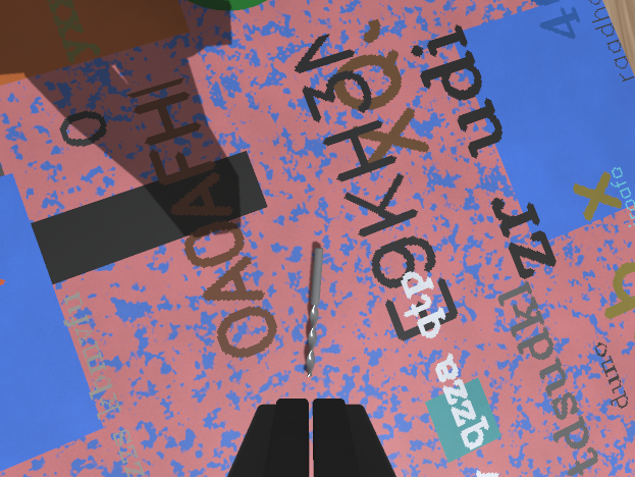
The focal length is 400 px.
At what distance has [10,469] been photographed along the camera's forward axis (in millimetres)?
145

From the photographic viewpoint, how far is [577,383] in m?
0.19

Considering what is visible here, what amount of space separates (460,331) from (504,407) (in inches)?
1.48

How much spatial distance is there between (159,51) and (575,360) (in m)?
0.23

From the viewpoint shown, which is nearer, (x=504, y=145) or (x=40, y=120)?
(x=40, y=120)

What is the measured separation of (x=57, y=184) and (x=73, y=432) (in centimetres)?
9.5

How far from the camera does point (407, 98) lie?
182 millimetres

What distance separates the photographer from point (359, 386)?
16.9 centimetres

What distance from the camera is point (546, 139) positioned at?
0.632ft

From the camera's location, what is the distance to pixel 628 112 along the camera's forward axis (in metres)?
0.20

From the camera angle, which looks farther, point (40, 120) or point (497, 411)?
point (497, 411)

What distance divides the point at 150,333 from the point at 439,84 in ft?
0.54

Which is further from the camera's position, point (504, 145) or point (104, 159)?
point (504, 145)

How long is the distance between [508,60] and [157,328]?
196mm

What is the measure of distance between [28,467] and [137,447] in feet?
0.13

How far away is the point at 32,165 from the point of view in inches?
6.04

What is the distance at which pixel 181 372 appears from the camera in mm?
157

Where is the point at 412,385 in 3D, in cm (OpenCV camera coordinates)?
(4.0, 6.2, 17.3)

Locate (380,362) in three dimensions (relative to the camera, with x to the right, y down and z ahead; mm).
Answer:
(26, 52, 171)

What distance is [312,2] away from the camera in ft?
0.58

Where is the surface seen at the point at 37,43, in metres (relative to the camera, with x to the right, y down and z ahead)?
(-0.113, -0.079, 0.157)
